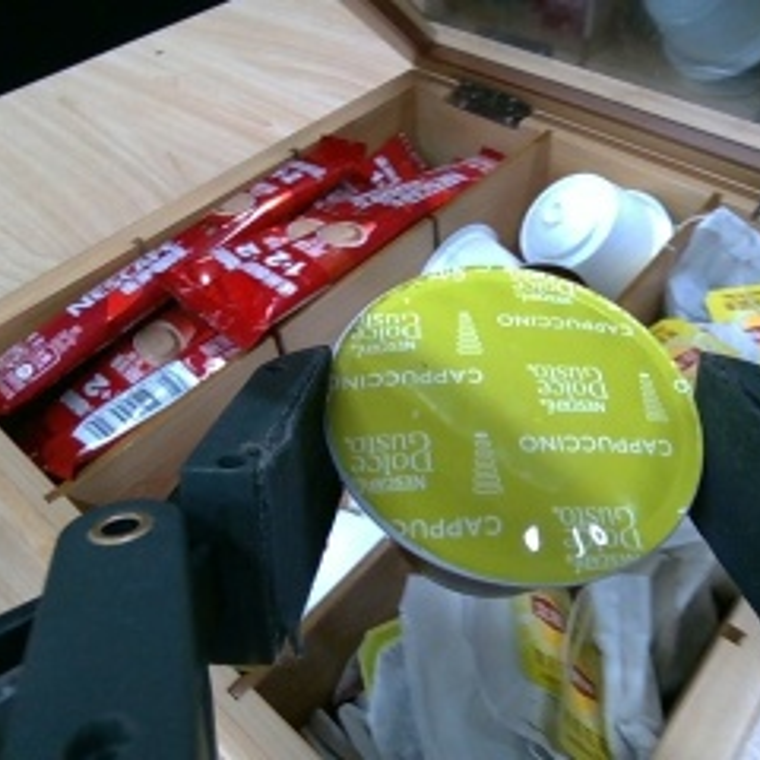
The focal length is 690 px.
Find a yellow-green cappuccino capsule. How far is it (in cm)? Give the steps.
Location: (511, 422)
Edges: (327, 429), (701, 429)
Apparent size = 701 - 327 = 374 px
Physical size: about 4.7 cm
Distance from the camera = focal length * physical size / apparent size = 690 * 4.7 / 374 = 8.7 cm
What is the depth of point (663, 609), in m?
0.148
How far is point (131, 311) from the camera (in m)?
0.207
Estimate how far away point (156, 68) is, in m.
0.466
